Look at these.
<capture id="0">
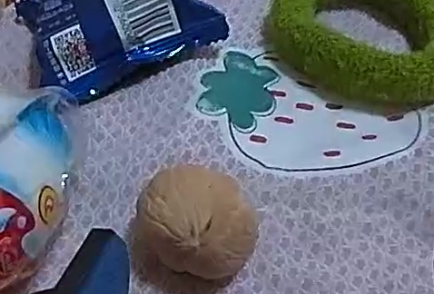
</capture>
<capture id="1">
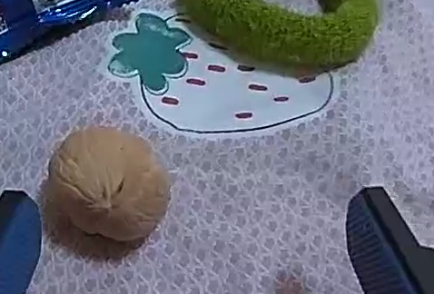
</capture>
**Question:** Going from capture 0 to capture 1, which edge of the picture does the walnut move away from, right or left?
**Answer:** Right

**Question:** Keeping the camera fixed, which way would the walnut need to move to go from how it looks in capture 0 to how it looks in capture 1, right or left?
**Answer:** Left

